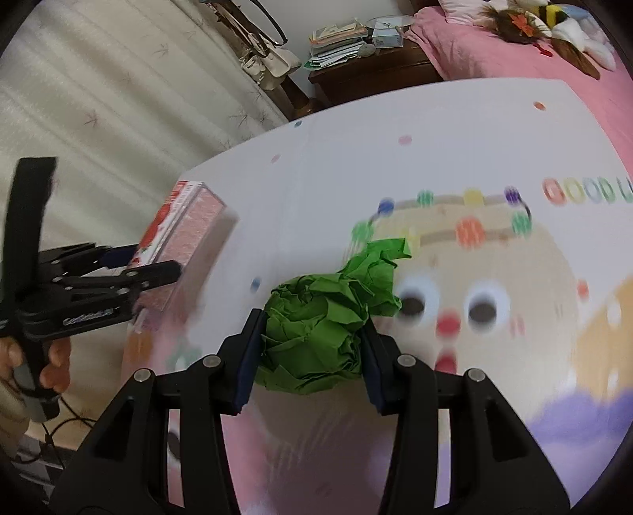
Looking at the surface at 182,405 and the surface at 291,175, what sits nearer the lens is the surface at 182,405.
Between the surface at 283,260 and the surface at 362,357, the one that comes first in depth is the surface at 362,357.
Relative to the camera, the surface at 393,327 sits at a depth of 12.3 centimetres.
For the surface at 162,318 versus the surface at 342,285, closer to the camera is the surface at 342,285.
